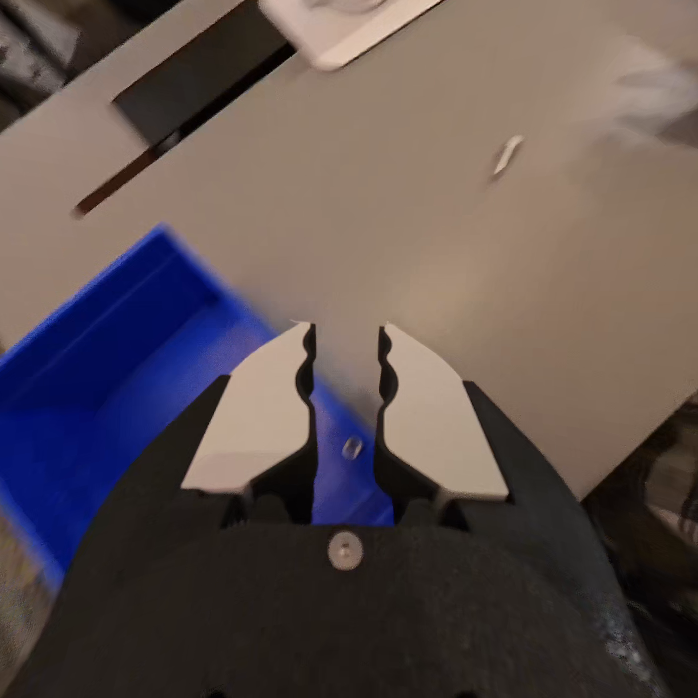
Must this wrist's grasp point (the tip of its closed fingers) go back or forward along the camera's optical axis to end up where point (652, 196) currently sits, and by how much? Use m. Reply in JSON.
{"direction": "forward", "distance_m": 0.167}

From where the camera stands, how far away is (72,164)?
0.363 m

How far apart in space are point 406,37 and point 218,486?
522 millimetres

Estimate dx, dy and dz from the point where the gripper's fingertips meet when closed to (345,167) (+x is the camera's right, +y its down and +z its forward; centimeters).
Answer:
(-0.3, -20.1, 19.6)

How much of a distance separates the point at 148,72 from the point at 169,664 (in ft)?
1.884

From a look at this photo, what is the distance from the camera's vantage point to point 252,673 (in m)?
0.038

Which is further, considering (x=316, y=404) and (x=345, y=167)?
(x=345, y=167)

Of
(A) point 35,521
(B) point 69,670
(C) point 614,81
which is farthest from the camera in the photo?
(C) point 614,81

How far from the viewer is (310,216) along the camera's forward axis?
332mm

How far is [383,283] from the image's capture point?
314 millimetres

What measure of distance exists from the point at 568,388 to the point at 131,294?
1.339 feet

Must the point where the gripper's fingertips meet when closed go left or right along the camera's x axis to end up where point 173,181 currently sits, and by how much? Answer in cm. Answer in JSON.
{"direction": "left", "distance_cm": 20.9}

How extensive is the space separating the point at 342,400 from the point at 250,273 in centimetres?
17.4

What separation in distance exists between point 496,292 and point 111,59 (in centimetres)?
57.3

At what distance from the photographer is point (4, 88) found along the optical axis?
3.995ft

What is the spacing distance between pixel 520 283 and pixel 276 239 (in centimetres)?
26.7

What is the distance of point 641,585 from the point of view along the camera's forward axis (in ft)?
1.116

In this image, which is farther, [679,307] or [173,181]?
[173,181]

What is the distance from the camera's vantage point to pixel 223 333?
314 mm

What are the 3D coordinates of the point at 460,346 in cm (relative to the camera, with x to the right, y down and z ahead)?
(11.4, -0.2, 29.9)

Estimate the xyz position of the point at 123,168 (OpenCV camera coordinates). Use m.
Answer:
(-0.276, -0.220, 0.358)

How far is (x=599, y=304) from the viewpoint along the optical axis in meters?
0.297

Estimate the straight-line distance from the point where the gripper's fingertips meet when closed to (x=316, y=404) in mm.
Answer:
169

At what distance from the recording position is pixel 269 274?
0.324 m

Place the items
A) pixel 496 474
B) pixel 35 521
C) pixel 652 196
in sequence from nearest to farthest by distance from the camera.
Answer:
pixel 496 474 < pixel 35 521 < pixel 652 196

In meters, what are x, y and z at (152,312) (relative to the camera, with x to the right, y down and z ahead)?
(-0.186, -0.035, 0.276)
